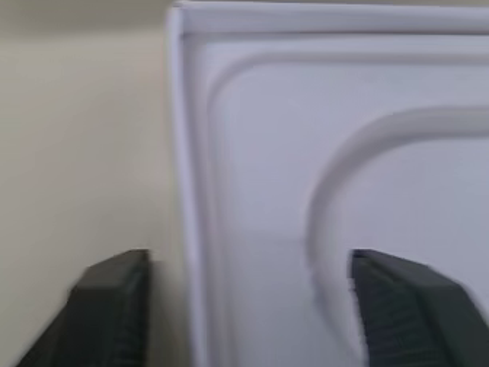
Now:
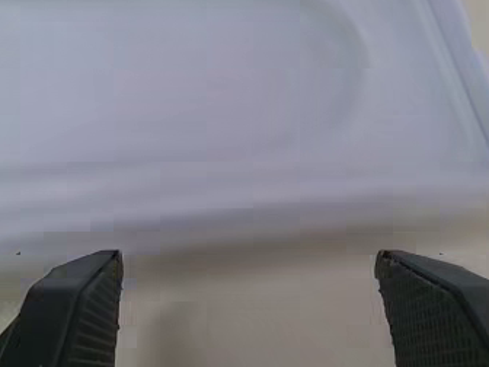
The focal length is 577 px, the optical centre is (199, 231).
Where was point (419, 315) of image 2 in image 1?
on the gripper
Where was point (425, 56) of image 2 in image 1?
out of view
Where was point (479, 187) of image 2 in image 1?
out of view
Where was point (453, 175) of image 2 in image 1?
out of view
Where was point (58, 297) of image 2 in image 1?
on the gripper
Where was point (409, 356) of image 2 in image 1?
on the gripper
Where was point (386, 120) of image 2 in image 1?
out of view
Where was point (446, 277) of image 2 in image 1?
on the gripper
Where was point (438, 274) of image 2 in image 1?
on the gripper
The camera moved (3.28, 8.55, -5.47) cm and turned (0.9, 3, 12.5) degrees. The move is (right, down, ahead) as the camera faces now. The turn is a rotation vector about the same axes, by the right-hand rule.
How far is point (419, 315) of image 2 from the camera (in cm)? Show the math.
Same point in image 1: it moves with the camera, so can't triangulate
Estimated depth: about 8.2 cm
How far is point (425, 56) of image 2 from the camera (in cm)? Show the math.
Same point in image 1: out of view, so can't triangulate
Estimated depth: about 15.5 cm
